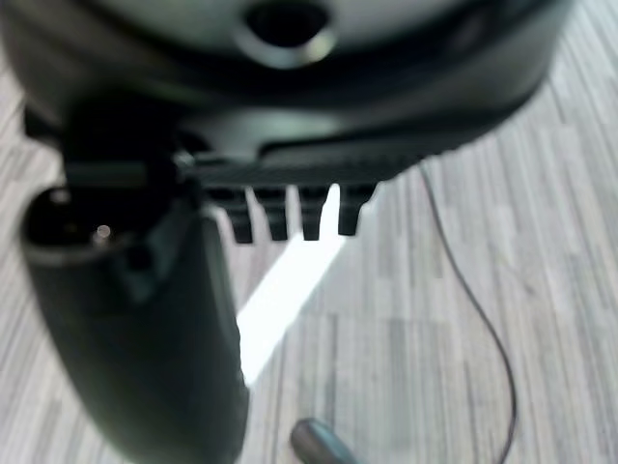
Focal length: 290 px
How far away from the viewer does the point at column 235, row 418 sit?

about 11.4 cm

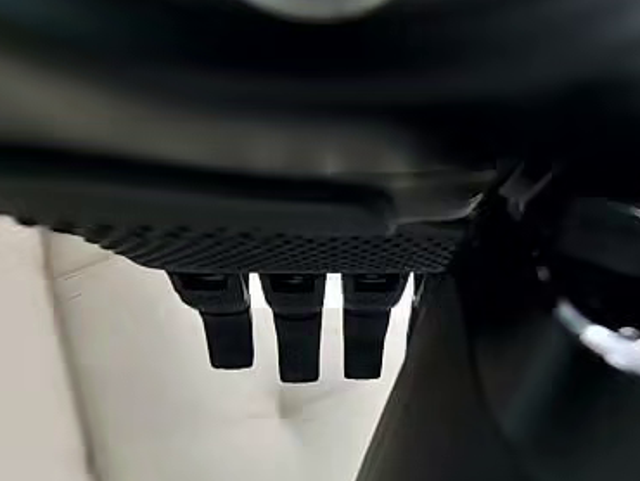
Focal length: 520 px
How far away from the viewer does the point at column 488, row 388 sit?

about 6.8 cm

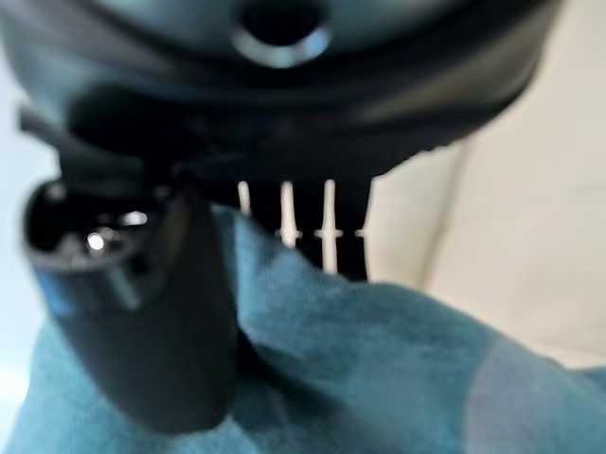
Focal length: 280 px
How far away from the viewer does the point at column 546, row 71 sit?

about 49.8 cm

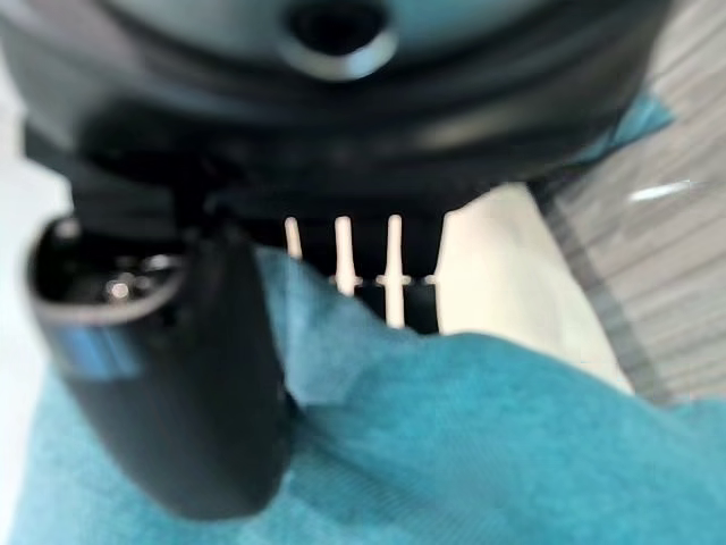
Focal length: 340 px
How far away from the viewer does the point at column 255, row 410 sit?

about 8.6 cm

